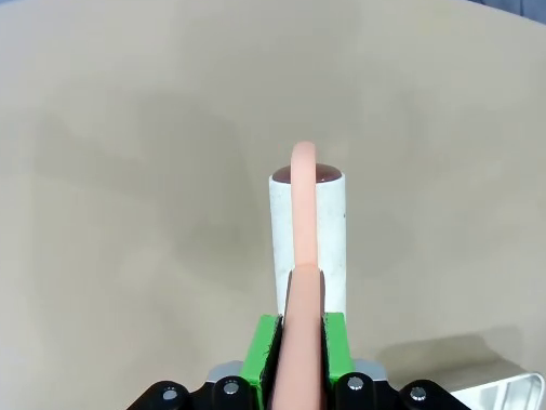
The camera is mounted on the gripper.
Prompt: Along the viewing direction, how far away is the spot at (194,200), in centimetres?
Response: 29.9

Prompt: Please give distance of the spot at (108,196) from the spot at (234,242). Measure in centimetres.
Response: 10.6

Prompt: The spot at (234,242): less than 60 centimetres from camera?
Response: Yes

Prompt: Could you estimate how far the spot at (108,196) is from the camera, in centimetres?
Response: 29.0

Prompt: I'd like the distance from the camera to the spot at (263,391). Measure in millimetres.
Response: 111

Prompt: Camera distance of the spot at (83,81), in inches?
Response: 11.1

